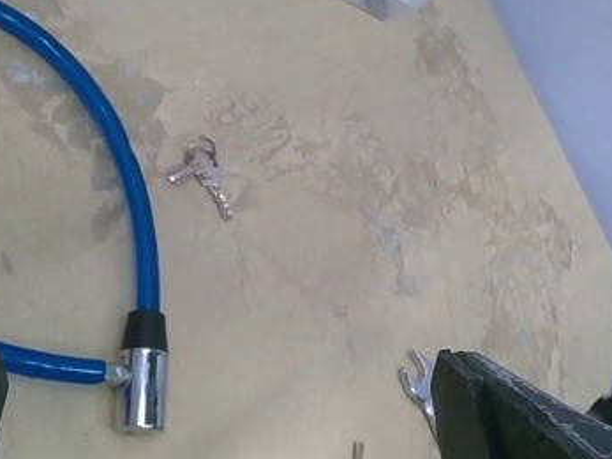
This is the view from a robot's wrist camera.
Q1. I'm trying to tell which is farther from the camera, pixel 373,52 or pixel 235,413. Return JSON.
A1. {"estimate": "pixel 373,52"}

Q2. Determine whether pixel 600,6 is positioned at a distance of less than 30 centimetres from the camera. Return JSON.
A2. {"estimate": false}

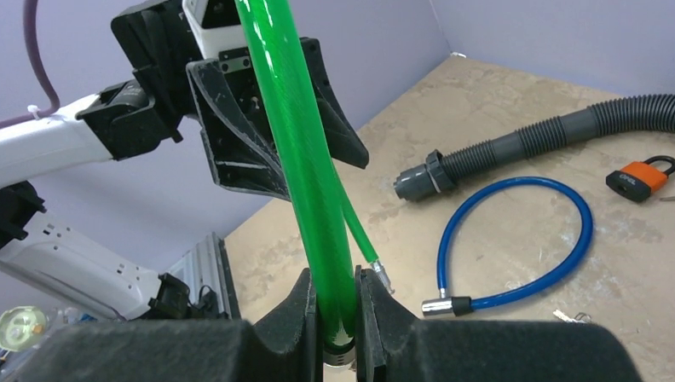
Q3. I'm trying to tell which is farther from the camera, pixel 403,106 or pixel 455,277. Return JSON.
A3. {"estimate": "pixel 403,106"}

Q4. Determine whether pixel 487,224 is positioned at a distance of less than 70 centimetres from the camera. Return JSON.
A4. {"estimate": true}

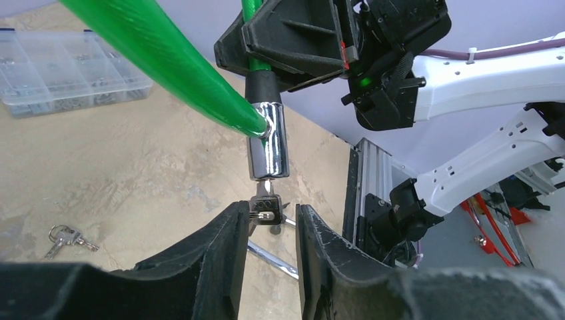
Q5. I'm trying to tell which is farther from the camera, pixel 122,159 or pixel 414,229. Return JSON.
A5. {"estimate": "pixel 414,229"}

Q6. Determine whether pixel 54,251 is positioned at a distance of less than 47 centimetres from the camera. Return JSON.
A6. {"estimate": true}

